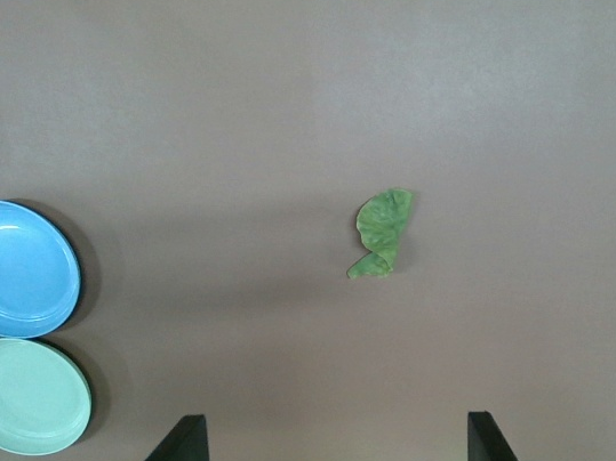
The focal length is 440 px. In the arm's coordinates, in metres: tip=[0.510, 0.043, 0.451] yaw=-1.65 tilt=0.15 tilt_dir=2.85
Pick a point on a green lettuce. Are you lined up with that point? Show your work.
Green lettuce: at (382, 219)
Going straight down, the gripper lands at: (366, 217)
Offset right in the picture ≈ 0.020 m
Offset up in the picture ≈ -0.004 m
Picture right, in the arm's axes = (cos(yaw), sin(yaw)) = (cos(-1.65), sin(-1.65)) = (-0.079, -0.997)
Picture up, in the arm's axes = (-sin(yaw), cos(yaw)) = (0.997, -0.079)
Move = offset right · picture right + offset up · picture up = 0.020 · (-0.079, -0.997) + (-0.004) · (0.997, -0.079) = (-0.006, -0.020) m
Goal = tip + move = (0.510, 0.043) + (-0.006, -0.020) = (0.504, 0.023) m
Length of the move = √((-0.006)² + (-0.020)²) = 0.021 m
Lined up (within 0.02 m)? 0.021 ≥ 0.02, so no
